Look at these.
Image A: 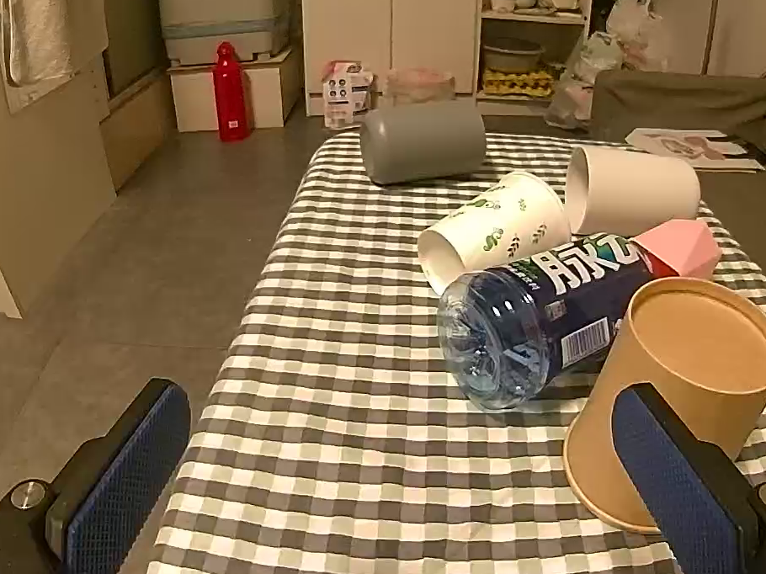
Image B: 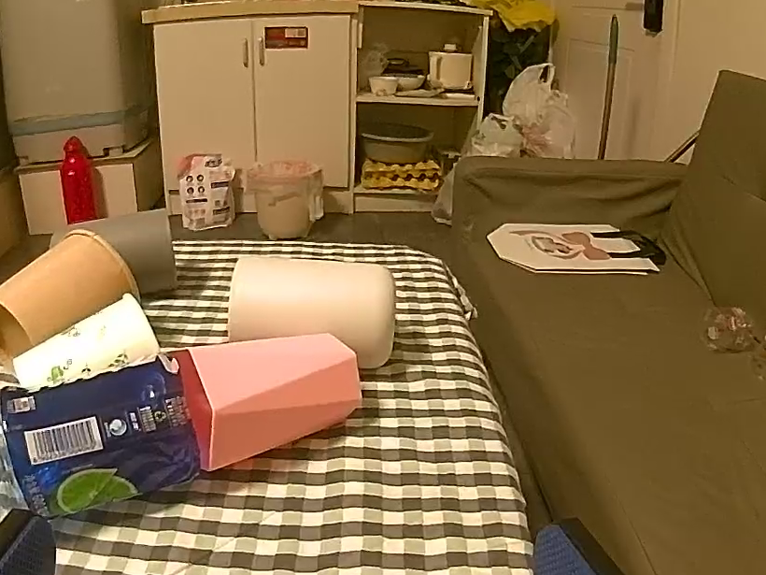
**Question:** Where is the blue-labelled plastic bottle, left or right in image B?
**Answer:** Left.

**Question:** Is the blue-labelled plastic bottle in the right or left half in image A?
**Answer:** Right.

